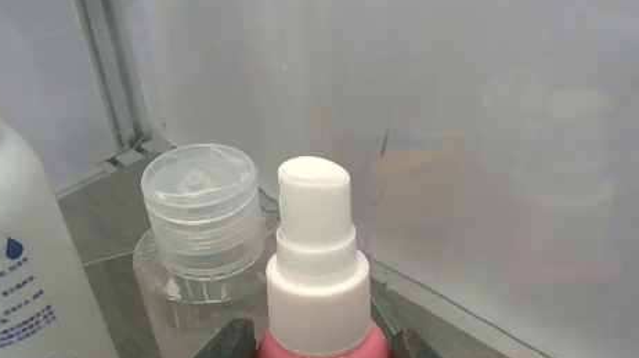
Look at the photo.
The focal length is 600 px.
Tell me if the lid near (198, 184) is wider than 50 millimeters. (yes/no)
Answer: no
